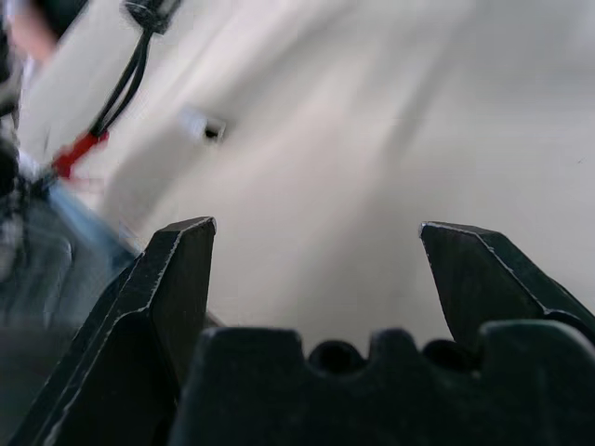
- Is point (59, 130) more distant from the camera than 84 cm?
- nope
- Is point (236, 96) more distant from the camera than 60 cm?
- nope
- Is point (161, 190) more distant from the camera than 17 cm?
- yep
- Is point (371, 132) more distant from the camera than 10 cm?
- yep
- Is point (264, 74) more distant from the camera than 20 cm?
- yep
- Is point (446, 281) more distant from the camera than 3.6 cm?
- yep
